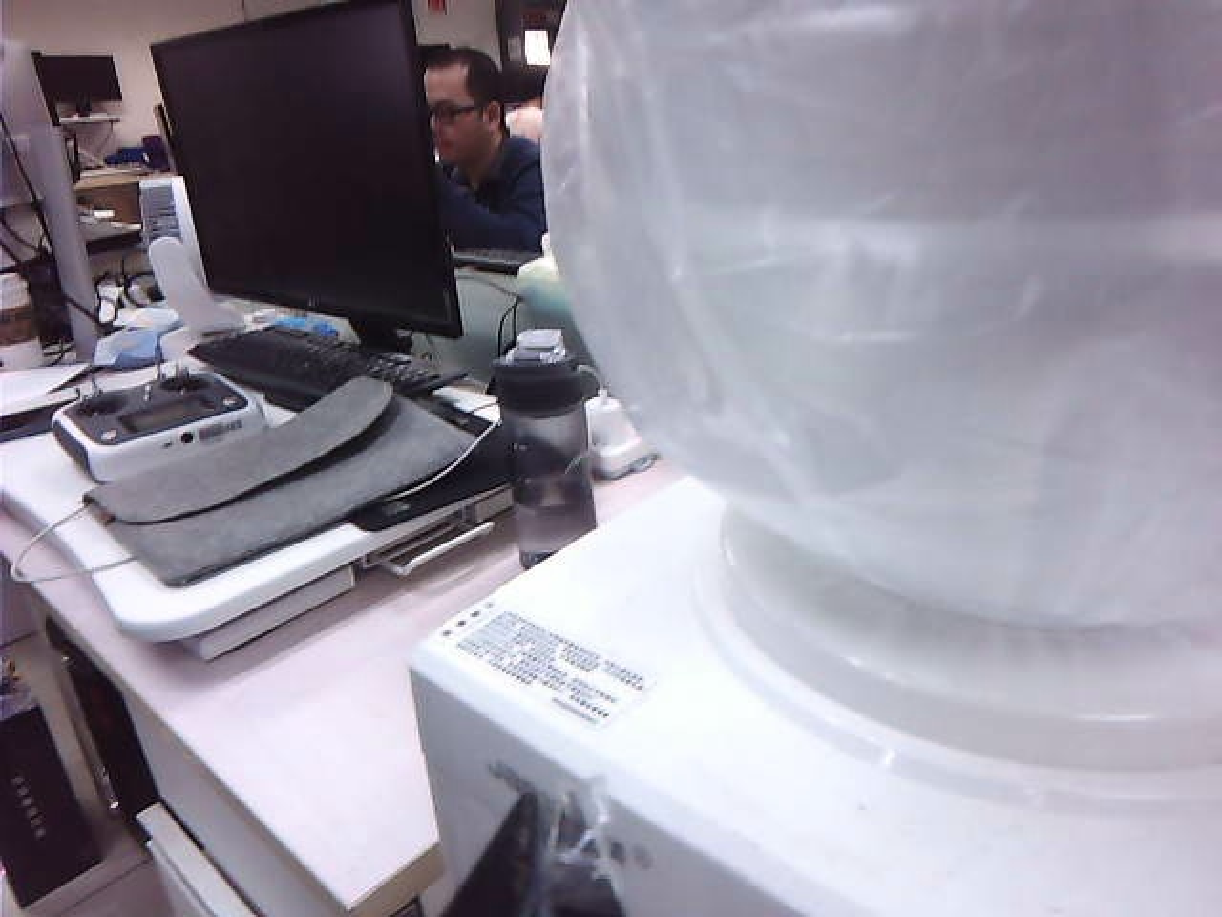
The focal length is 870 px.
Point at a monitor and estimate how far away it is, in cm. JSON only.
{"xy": [79, 81], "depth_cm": 559.4}
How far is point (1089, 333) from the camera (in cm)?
15.3
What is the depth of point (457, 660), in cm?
29.2
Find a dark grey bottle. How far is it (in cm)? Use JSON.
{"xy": [541, 390], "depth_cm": 66.8}
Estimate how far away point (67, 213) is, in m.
1.447
